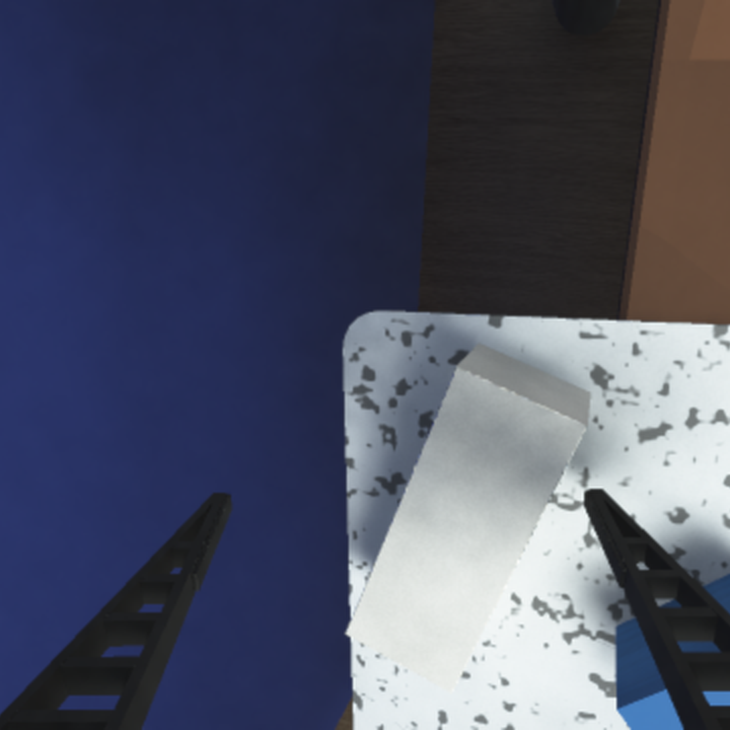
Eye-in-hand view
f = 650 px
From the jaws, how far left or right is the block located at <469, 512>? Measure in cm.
1.6 cm right.

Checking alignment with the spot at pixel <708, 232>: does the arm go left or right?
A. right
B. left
A.

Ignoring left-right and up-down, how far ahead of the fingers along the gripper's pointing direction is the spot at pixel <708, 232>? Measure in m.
0.015 m.

